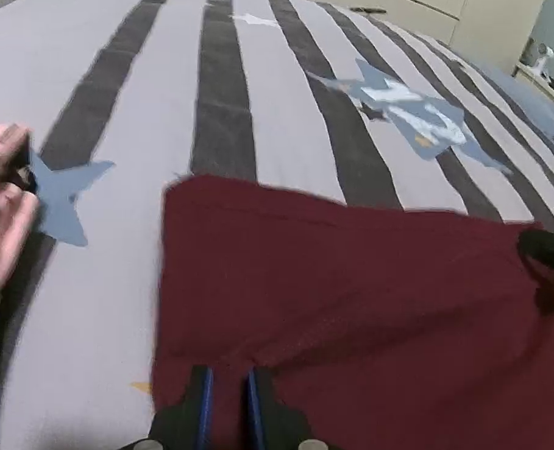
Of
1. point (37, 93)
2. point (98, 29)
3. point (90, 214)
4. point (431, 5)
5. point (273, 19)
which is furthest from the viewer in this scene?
point (431, 5)

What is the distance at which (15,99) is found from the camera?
8.72 inches

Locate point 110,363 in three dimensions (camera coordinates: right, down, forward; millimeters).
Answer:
(-57, 47, 113)

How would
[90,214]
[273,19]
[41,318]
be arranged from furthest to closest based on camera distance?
[273,19] → [90,214] → [41,318]

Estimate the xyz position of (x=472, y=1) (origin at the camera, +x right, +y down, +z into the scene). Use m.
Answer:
(0.750, -0.856, 1.076)

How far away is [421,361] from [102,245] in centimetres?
14.4

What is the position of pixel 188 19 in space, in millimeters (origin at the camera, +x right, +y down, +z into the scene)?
(-100, -257, 402)

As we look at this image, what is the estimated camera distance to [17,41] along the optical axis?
31.4 centimetres

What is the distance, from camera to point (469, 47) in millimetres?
1211

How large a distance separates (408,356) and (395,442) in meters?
0.038

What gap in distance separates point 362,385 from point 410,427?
26 millimetres

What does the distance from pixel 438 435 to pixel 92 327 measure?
0.454 ft

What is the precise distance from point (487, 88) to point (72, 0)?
0.686 metres

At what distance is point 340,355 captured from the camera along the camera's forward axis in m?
0.133

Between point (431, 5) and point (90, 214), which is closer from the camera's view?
point (90, 214)

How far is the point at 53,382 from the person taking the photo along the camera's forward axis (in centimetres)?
10.2

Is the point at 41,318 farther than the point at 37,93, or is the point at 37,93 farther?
the point at 37,93

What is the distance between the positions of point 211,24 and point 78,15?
0.603ft

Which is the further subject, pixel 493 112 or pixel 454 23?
pixel 454 23

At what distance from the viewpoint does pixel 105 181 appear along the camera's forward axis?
0.573ft

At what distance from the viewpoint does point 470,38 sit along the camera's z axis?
3.886ft

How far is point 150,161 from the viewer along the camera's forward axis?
0.193 metres

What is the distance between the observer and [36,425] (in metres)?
0.090
